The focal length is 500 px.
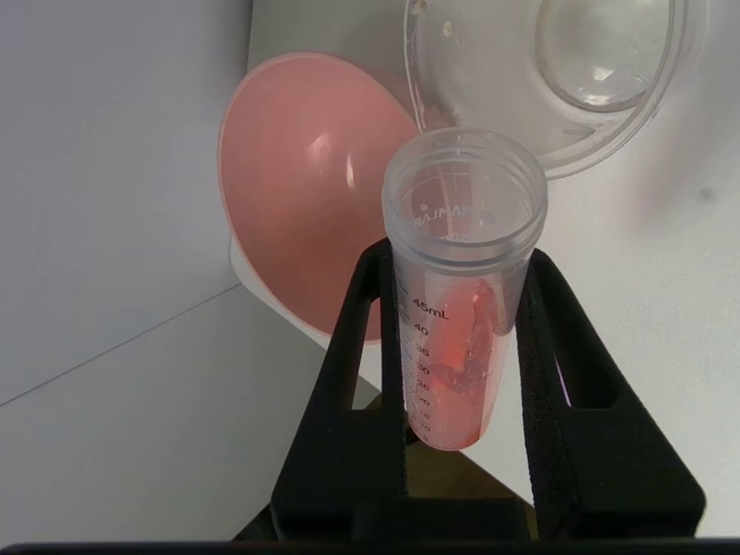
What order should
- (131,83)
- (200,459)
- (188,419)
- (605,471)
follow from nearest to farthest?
1. (605,471)
2. (131,83)
3. (188,419)
4. (200,459)

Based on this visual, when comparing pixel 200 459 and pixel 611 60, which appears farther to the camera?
pixel 200 459

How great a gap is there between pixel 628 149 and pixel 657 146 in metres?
0.012

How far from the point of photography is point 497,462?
360mm

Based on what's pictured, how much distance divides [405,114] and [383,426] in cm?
15.3

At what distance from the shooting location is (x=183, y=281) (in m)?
0.409

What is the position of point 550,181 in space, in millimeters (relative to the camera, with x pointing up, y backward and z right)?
(50, -252, 95)

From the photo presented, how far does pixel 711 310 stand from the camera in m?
0.228

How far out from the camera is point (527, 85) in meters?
0.237

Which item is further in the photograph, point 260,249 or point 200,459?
point 200,459

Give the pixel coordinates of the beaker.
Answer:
(465,77)

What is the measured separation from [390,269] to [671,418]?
0.768ft

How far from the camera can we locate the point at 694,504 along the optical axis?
0.060m

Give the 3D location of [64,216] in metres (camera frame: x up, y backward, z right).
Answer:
(0.035, -0.302, -0.176)

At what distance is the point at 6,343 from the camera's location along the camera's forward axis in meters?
0.314

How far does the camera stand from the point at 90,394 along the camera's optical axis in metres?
0.386

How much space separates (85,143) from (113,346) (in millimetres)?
159

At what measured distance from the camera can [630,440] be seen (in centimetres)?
6.9
